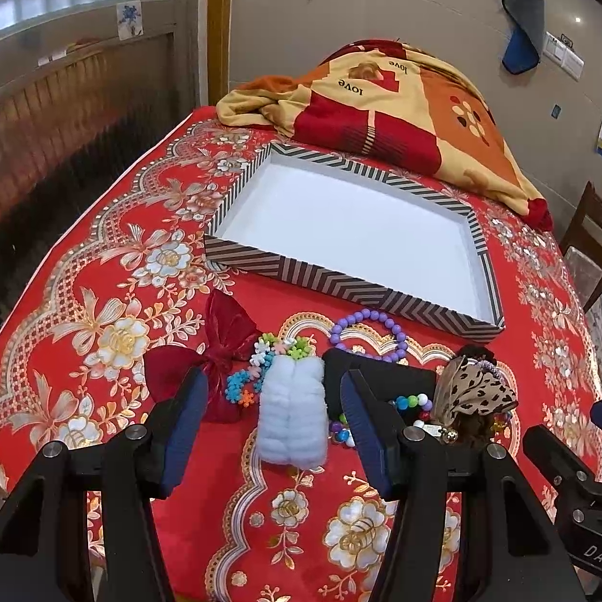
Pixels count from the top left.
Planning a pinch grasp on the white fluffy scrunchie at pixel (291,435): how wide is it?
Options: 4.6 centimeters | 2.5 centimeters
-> 4.6 centimeters
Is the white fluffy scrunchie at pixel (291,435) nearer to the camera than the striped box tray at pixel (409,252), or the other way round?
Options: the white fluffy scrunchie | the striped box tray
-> the white fluffy scrunchie
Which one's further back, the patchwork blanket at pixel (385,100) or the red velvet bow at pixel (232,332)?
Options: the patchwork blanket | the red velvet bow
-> the patchwork blanket
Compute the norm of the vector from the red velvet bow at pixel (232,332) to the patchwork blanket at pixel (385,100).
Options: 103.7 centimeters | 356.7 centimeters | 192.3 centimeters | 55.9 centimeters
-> 55.9 centimeters
